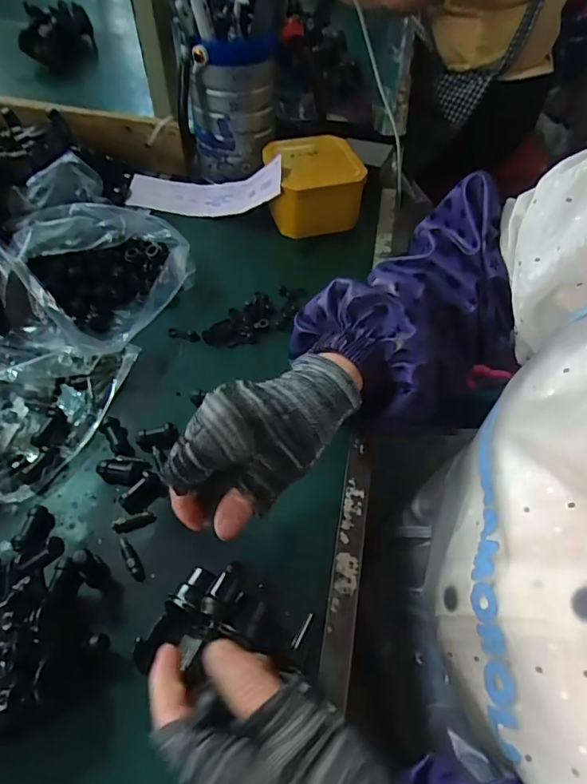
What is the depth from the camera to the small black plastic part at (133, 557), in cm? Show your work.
Opposite edges: (120, 536), (142, 582)
Physical size parallel to the image plane ≈ 3.6 cm
Apparent size = √((142 − 120)² + (582 − 536)²) = 51 px
Focal length ≈ 480 px
Distance = focal length × physical size ÷ apparent size = 480 × 3.6 ÷ 51 = 33.9 cm
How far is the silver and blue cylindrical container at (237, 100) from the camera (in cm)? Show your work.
Opposite edges: (234, 39), (234, 180)
Physical size parallel to the image plane ≈ 16.2 cm
Apparent size = 180 − 39 = 141 px
Distance = focal length × physical size ÷ apparent size = 480 × 16.2 ÷ 141 = 55.1 cm
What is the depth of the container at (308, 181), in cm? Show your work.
Opposite edges: (264, 165), (364, 165)
Physical size parallel to the image plane ≈ 11.3 cm
Apparent size = 364 − 264 = 100 px
Distance = focal length × physical size ÷ apparent size = 480 × 11.3 ÷ 100 = 54.2 cm
